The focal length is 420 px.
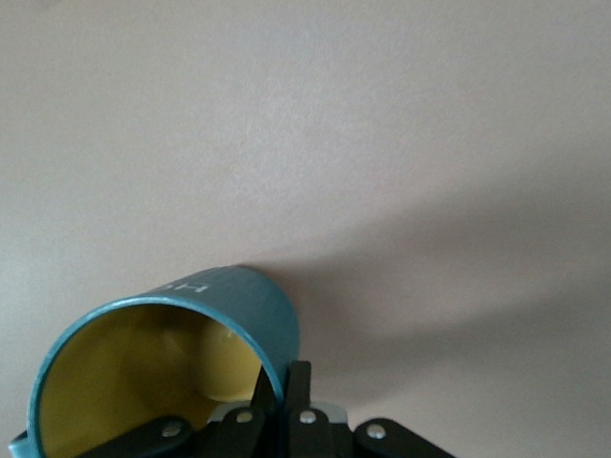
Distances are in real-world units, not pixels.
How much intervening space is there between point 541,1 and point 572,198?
89 mm

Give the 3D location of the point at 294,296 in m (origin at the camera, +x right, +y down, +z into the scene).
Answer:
(-0.006, 0.037, 0.225)

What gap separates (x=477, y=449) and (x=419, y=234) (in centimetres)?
11.8

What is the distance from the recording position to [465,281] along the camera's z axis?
0.20 m

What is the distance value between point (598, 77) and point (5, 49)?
314 mm

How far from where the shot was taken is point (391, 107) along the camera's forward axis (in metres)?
0.20

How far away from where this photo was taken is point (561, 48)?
0.18 meters

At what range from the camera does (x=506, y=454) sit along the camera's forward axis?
0.21 m

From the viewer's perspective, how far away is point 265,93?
21.5 cm

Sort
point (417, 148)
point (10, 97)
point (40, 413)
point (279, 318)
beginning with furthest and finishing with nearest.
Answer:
point (10, 97)
point (417, 148)
point (279, 318)
point (40, 413)

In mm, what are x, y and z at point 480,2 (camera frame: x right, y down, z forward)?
(79, -103, 186)

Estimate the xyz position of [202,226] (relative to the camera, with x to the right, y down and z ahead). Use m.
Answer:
(-0.057, -0.001, 0.233)

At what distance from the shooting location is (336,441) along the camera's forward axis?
0.11 metres

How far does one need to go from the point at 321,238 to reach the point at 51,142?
0.17 metres

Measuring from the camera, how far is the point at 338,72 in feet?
0.67

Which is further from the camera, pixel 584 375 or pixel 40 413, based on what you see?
pixel 584 375

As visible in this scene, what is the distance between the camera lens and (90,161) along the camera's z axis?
0.24m

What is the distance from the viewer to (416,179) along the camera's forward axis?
0.20 meters

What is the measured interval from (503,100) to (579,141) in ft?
0.13

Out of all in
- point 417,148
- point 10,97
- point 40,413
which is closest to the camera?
point 40,413

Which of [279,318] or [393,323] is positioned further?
[393,323]

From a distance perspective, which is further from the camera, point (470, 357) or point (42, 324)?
point (42, 324)

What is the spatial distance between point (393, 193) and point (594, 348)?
0.12 m
